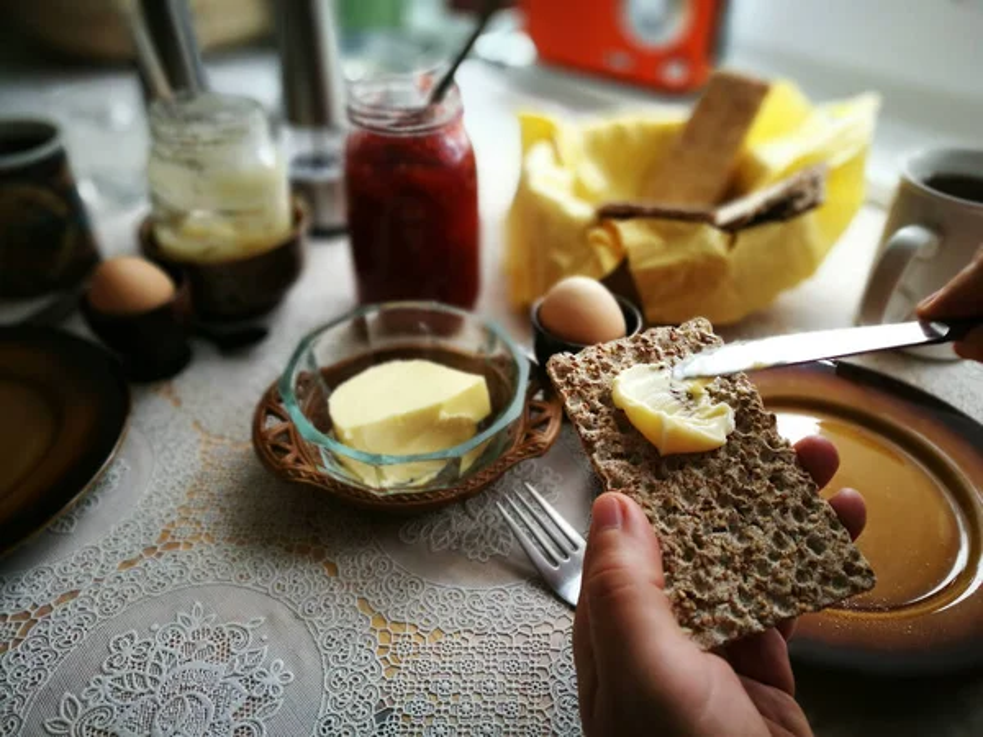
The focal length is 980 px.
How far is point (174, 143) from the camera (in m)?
0.524
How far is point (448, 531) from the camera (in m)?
0.440
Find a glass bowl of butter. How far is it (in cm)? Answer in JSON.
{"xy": [407, 397], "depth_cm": 45.7}
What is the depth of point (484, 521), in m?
0.444
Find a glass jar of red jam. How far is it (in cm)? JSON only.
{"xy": [412, 194], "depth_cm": 51.4}
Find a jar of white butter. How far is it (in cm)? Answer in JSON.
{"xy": [215, 179], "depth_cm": 52.6}
